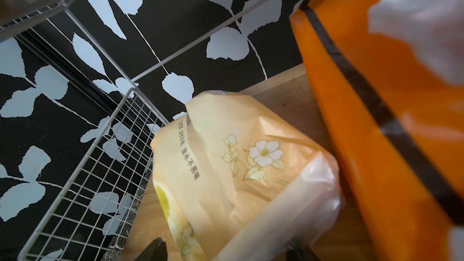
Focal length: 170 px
For alignment with the orange pack at (x=397, y=118), the direction of travel is right.
